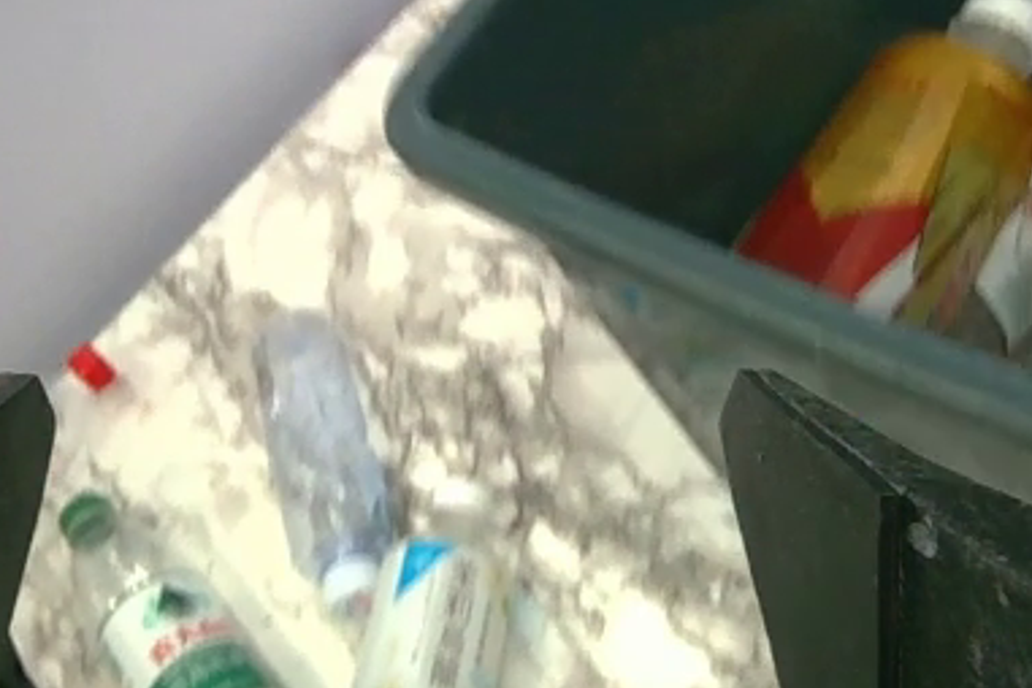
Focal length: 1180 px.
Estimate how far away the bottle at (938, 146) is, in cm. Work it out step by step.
Actual size: about 6.4 cm
Opposite edges: (843, 100), (1023, 188)
Size in pixels = sqrt((1023 - 843)^2 + (188 - 100)^2) = 200 px
Depth = focal length * actual size / size in pixels = 1180 * 6.4 / 200 = 37.8 cm
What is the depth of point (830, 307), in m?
0.21
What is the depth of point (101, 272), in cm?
85.4
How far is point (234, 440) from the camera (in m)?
0.72
